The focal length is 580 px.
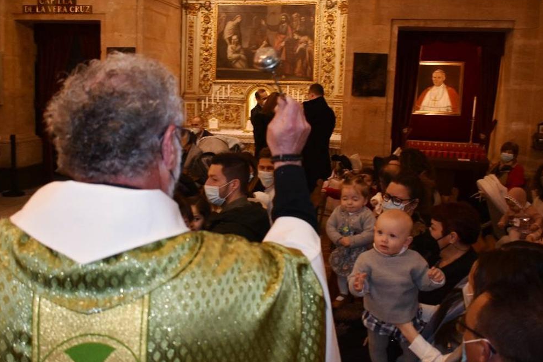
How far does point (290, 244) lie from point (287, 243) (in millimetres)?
12

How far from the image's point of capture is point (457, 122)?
1176 cm

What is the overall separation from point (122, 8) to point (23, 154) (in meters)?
3.23

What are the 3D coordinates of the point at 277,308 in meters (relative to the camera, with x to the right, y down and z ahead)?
(0.02, 0.31, 1.44)

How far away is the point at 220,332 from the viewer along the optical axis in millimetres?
1388

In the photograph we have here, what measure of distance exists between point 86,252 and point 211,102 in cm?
1095

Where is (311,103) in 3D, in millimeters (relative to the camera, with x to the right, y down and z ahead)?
(484, -946, 7081)

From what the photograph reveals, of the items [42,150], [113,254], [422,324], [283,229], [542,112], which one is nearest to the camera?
[113,254]

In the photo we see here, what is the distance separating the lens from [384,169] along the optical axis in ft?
17.1

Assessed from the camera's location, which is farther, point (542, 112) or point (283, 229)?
point (542, 112)

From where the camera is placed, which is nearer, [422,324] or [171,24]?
[422,324]

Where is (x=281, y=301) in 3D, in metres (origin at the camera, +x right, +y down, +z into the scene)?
(0.02, 0.30, 1.44)

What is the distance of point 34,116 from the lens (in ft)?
35.8

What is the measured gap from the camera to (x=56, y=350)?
136 centimetres

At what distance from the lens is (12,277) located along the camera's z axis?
1.35 metres

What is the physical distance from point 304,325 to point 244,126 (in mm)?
10614

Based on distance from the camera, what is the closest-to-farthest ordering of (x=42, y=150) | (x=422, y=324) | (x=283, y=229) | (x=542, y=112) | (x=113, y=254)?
1. (x=113, y=254)
2. (x=283, y=229)
3. (x=422, y=324)
4. (x=542, y=112)
5. (x=42, y=150)

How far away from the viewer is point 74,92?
1.38 m

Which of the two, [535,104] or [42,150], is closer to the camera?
[535,104]

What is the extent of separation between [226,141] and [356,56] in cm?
293

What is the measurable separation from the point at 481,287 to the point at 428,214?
2491mm

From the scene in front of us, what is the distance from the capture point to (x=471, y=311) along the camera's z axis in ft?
6.28

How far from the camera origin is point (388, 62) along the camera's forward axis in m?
8.96
